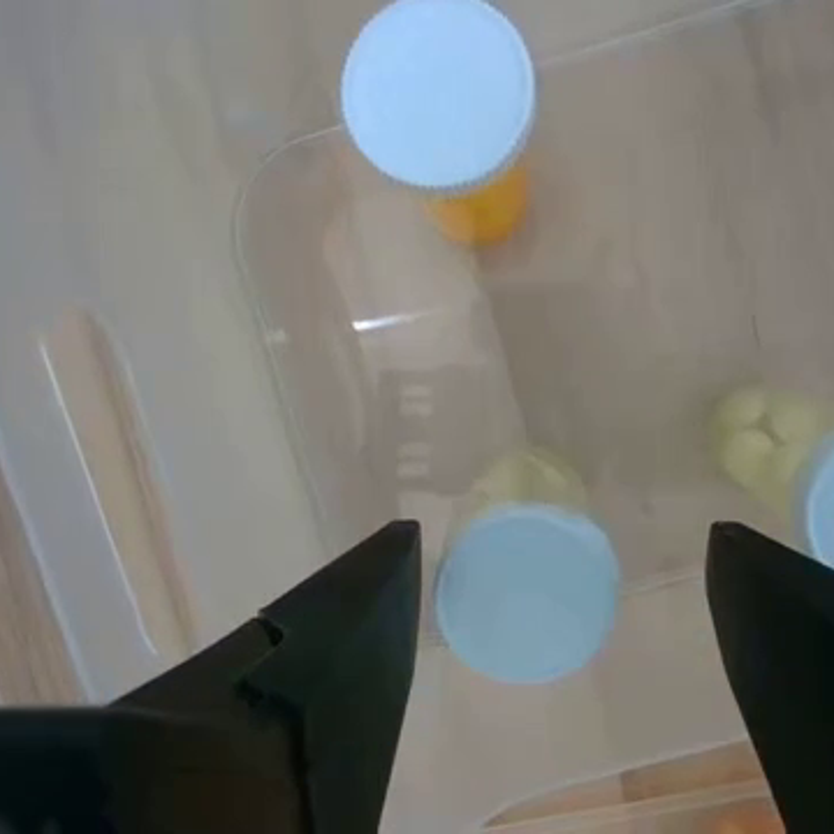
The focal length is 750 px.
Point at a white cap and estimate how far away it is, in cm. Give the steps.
Pixel: (439, 70)
Edge pixels: (341, 96), (533, 96)
Size in the image = 533 - 341 = 192 px
Physical size ≈ 2.5 cm
Distance from the camera = focal length · physical size / size in the image = 750 · 2.5 / 192 = 9.8 cm
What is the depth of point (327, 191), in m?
0.17
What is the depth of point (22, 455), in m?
0.18
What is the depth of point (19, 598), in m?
0.18
